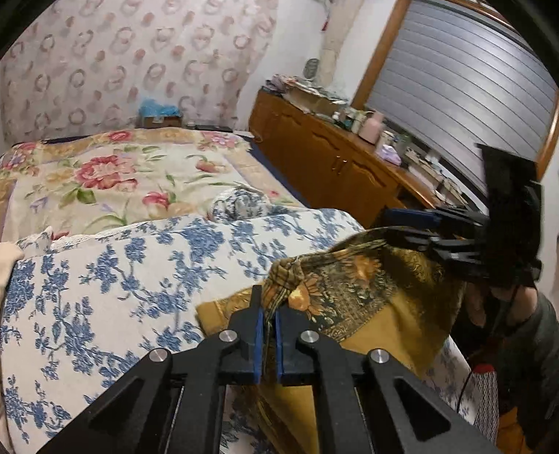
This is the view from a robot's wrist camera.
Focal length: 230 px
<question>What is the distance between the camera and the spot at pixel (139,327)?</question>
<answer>About 14.6 centimeters.</answer>
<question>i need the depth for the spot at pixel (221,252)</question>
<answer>About 24.1 centimeters.</answer>
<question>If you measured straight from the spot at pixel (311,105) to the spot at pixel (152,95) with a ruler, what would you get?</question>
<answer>About 123.0 centimeters.</answer>
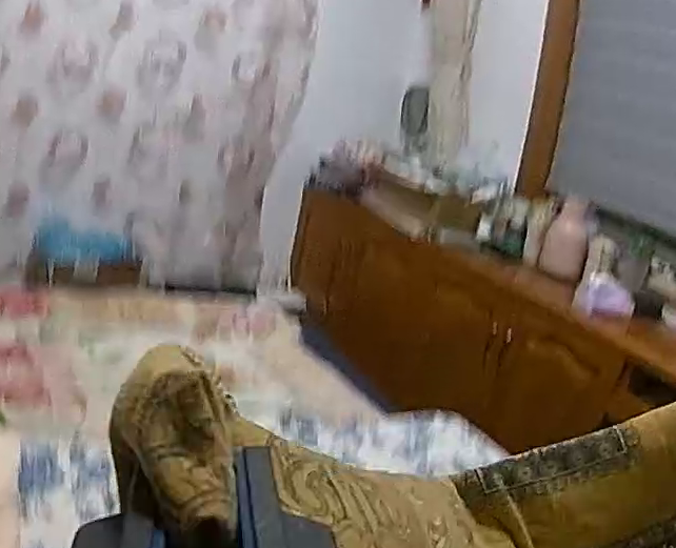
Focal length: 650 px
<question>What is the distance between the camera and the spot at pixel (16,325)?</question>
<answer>About 132.7 centimeters.</answer>
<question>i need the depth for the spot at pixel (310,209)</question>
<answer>About 259.5 centimeters.</answer>
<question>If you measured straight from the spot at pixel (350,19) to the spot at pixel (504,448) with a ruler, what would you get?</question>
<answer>About 171.4 centimeters.</answer>
